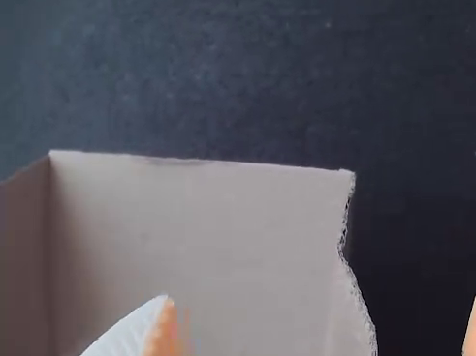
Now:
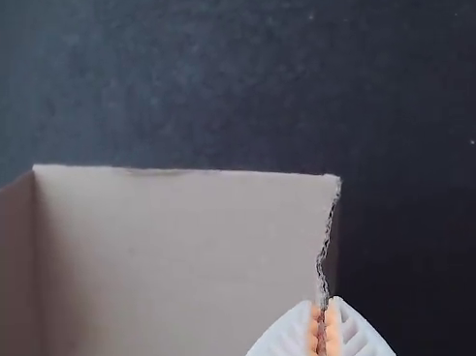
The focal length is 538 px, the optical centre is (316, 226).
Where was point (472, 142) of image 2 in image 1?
[475, 153]
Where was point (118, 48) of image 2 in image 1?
[135, 43]
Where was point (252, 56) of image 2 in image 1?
[268, 59]
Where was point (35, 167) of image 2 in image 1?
[51, 152]
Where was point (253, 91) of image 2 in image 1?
[268, 92]
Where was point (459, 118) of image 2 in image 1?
[463, 129]
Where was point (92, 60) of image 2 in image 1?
[109, 52]
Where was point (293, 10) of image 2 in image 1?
[310, 16]
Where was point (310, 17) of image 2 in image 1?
[326, 25]
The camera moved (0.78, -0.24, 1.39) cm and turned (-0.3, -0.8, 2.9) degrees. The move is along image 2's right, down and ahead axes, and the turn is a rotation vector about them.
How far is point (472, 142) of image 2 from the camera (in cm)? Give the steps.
Same point in image 1: (475, 153)
Lens distortion: too large to triangulate
Estimated depth ≈ 25.3 cm
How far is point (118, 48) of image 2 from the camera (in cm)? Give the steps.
Same point in image 1: (135, 43)
Lens distortion: too large to triangulate
Estimated depth ≈ 36.1 cm
